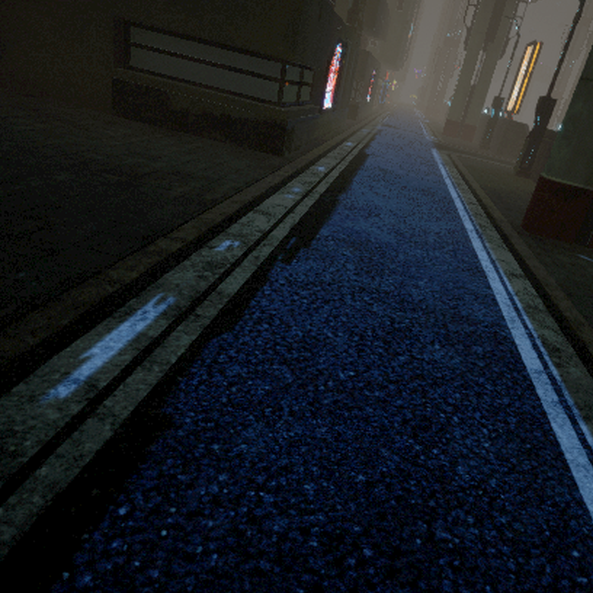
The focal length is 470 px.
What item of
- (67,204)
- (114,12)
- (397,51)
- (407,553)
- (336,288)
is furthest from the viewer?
(397,51)

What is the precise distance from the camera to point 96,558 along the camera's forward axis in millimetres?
2005

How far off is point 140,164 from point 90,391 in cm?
578

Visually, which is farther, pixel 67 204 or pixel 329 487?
pixel 67 204

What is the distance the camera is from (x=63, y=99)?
1181 cm

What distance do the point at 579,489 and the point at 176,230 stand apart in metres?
4.71

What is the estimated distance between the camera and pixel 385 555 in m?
2.14

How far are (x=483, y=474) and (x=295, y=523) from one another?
1244mm

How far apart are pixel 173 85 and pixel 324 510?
10882 millimetres

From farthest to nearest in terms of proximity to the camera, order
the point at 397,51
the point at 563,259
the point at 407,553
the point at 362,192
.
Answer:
the point at 397,51 > the point at 362,192 > the point at 563,259 > the point at 407,553

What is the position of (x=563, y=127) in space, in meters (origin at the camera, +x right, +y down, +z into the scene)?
(5.18, -3.27, 8.54)

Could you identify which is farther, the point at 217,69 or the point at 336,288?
the point at 217,69

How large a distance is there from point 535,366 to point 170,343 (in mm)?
3180

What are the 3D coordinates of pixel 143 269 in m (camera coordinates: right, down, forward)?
(-1.37, -0.24, 4.51)

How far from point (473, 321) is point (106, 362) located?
346 cm

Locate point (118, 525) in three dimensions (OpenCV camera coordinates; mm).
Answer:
(-777, 1025, 2153)

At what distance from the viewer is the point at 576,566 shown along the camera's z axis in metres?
2.19

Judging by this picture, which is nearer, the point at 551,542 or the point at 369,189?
the point at 551,542

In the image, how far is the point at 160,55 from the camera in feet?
37.4

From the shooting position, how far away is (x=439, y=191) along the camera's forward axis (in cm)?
1155

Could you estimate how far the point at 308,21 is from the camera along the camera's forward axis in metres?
10.7

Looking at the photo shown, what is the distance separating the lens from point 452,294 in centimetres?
534

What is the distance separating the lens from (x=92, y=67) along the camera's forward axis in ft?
37.3
